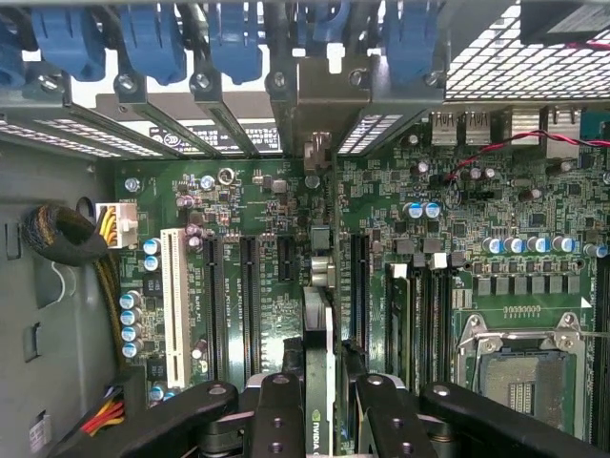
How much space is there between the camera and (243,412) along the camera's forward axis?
0.094 m

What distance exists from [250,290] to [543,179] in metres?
0.179

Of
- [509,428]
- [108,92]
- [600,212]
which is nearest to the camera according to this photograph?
[509,428]

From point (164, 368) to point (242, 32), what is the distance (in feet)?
0.614

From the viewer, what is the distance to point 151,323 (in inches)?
8.34

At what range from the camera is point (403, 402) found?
0.094m

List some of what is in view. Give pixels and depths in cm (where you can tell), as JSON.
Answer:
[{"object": "green board", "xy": [496, 239], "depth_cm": 20.5}, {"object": "gpu", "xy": [319, 383]}]

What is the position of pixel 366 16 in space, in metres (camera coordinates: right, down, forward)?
(0.015, -0.052, 0.089)

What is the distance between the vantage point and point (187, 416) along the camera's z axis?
0.086 metres

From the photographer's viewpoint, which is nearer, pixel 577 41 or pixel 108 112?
pixel 577 41

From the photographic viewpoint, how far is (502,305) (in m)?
0.216

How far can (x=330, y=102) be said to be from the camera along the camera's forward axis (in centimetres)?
10.4

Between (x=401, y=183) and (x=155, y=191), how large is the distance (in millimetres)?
138

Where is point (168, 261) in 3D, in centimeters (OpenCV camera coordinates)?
(-7.3, 1.5, 20.0)

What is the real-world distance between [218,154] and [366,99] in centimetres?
11.7

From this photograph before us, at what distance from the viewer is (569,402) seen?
219 mm

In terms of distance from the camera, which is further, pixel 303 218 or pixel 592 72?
pixel 303 218

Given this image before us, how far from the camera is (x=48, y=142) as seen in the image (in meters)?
0.146
